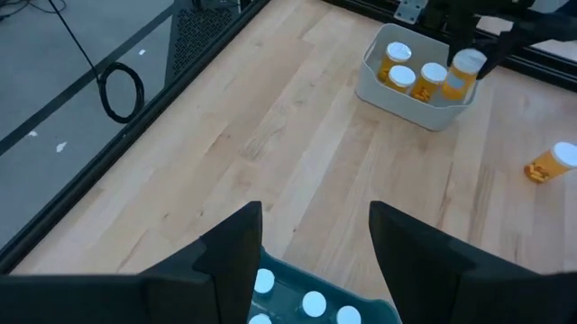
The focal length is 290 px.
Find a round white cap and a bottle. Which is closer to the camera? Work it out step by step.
Round white cap: at (313, 300), depth ≈ 32.5 cm
Bottle: at (470, 59), depth ≈ 42.0 cm
Depths: 32.5 < 42.0
Closer: round white cap
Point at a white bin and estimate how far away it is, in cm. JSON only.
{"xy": [431, 115], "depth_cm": 49.8}
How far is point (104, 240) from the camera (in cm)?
39.7
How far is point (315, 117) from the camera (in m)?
0.528
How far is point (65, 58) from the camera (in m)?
1.647
